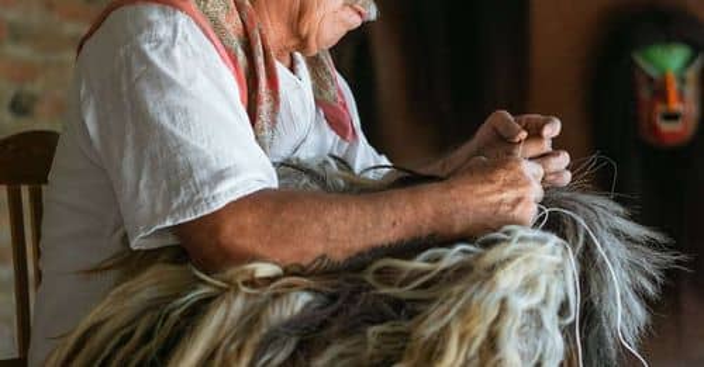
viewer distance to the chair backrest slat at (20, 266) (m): 1.93
